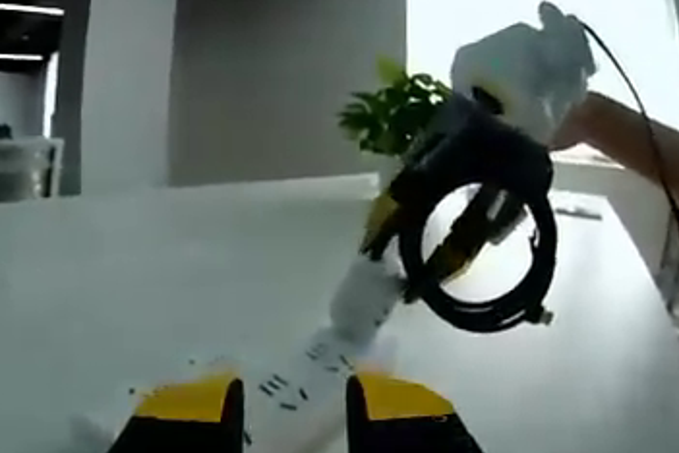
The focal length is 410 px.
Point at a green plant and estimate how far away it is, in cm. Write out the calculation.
Pixel: (389, 117)
Edges: (360, 148), (417, 74)
Span in pixels = √((417 - 360)² + (148 - 74)²) = 93 px
True span ≈ 24.6 cm
Depth = focal length × true span / span in pixels = 410 × 24.6 / 93 = 108.5 cm
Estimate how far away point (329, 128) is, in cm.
276.1
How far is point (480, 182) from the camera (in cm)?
24.4
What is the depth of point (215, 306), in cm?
35.7
